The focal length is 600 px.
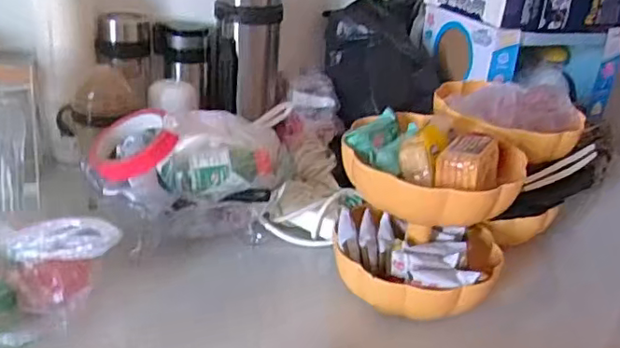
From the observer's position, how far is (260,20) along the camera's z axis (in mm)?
858

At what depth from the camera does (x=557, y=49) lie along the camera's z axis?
1.073 metres

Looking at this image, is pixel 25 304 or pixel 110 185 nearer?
pixel 25 304

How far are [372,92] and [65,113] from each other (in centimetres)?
42.9

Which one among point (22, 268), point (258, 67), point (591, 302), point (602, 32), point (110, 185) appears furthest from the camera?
point (591, 302)

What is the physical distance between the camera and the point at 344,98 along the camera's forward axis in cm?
93.1

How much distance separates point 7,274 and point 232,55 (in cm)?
43.0

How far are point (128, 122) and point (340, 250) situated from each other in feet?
0.908

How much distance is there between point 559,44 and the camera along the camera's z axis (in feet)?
3.480

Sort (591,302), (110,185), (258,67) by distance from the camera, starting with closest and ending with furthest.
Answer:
(110,185) → (258,67) → (591,302)

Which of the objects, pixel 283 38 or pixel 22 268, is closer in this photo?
pixel 22 268

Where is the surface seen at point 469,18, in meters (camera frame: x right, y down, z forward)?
(0.251, -0.245, 0.946)

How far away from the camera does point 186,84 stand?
84.5 cm

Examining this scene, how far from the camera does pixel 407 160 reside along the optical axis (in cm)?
57.2

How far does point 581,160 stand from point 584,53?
1.295 feet

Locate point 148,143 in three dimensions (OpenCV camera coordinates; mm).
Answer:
(-173, -33, 656)

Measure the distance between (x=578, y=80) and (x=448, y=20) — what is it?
0.864ft

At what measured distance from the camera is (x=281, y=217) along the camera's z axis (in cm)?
76.2

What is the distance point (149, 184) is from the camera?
628mm

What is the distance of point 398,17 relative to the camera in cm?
101.7

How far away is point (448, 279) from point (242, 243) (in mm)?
258

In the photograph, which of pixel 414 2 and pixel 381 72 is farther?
pixel 414 2

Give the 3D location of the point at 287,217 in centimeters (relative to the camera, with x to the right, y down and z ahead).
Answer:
(-2.8, 5.5, 76.0)
